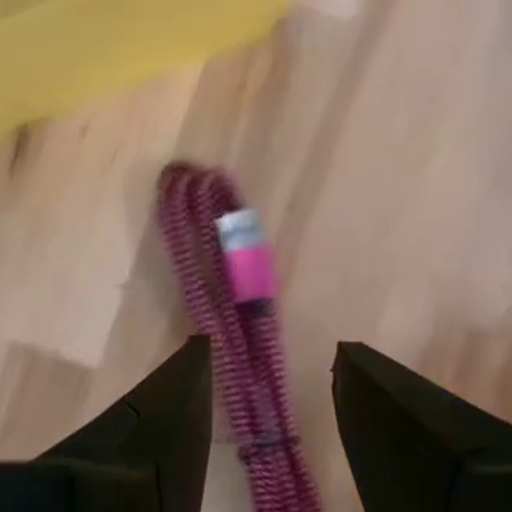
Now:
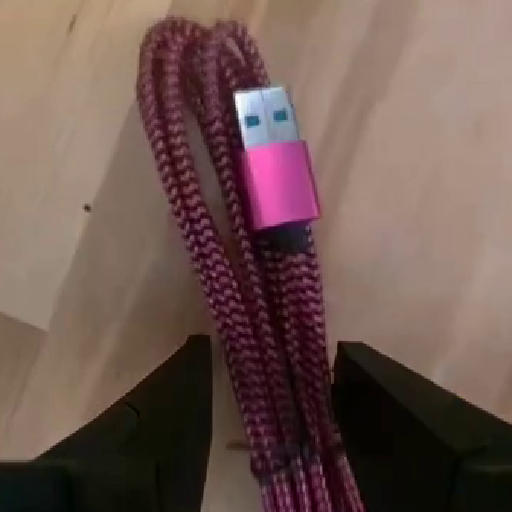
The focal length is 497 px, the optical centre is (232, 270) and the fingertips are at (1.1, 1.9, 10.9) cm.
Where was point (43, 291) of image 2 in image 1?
[93, 343]
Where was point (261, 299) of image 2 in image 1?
[240, 340]
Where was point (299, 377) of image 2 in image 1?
[266, 395]
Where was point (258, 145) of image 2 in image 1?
[235, 248]
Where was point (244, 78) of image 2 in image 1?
[226, 201]
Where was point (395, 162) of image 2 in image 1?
[326, 251]
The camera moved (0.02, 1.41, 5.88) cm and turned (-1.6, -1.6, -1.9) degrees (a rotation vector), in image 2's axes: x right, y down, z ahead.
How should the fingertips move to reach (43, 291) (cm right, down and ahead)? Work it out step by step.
Match in image 1: (93, 343)
Lens distortion: small
Corrected for the turn = (93, 343) rotated by (1.6, 1.6, 1.9) degrees = (106, 324)
Parallax in x = 106 - 43 = 63 px
Pixels from centre = 106 - 232 = -126 px
Depth = (focal length * move right - pixels from centre * move ahead) / parallax = (497 * 0.02 - (-126) * 5.88) / 63 = (9.94 - (-740.88)) / 63 = 750.82 / 63 = 11.9 cm
Right of the camera = (x - centre x) * depth / focal length = (43 - 232) * 11.9 / 497 = -4.5 cm
Down from the camera = (y - centre y) * depth / focal length = (291 - 270) * 11.9 / 497 = 0.5 cm
Offset = (right, down, depth) - fingertips = (-4.5, 0.5, 11.9) - (1.1, 1.9, 10.9) = (-5.6, -1.4, 1.0) cm
Between the fingers? no
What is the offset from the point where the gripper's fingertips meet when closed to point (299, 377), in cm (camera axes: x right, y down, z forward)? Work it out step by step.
Match in image 1: (266, 395)
Lens distortion: small
Corrected for the turn = (266, 395) rotated by (1.6, 1.6, 1.9) degrees = (276, 382)
Parallax in x = 276 - 299 = -23 px
Pixels from centre = 276 - 232 = 44 px
Depth = (focal length * move right - pixels from centre * move ahead) / parallax = (497 * 0.02 - 44 * 5.88) / (-23) = (9.94 - 258.72) / (-23) = -248.78 / (-23) = 10.8 cm
Right of the camera = (x - centre x) * depth / focal length = (299 - 232) * 10.8 / 497 = 1.5 cm
Down from the camera = (y - centre y) * depth / focal length = (377 - 270) * 10.8 / 497 = 2.3 cm
Offset = (right, down, depth) - fingertips = (1.5, 2.3, 10.8) - (1.1, 1.9, 10.9) = (0.4, 0.4, -0.1) cm
Between the fingers? yes
